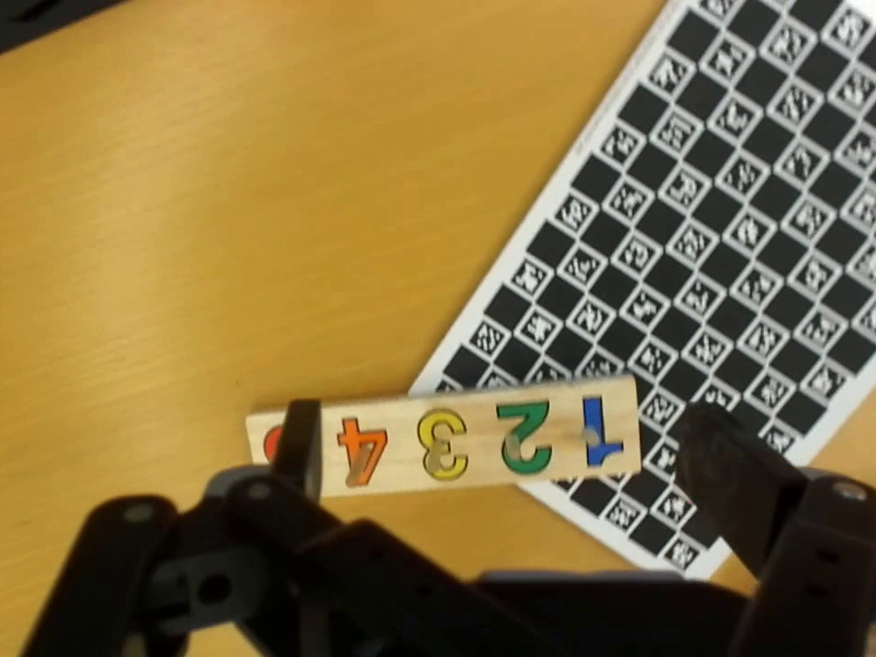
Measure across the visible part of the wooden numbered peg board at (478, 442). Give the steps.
Actual size ≈ 5.5 cm
Edges: (474, 391), (483, 485)
Size in the image = √((483 - 474)² + (485 - 391)²) = 94 px
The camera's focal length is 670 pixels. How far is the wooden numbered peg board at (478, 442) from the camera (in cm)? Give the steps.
Depth = focal length × actual size / size in the image = 670 × 5.5 / 94 = 39.2 cm
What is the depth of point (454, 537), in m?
0.405
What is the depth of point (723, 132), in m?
0.338
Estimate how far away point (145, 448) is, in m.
0.406
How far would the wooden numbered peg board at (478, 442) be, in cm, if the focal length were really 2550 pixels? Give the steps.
Depth = focal length × actual size / size in the image = 2550 × 5.5 / 94 = 149.2 cm
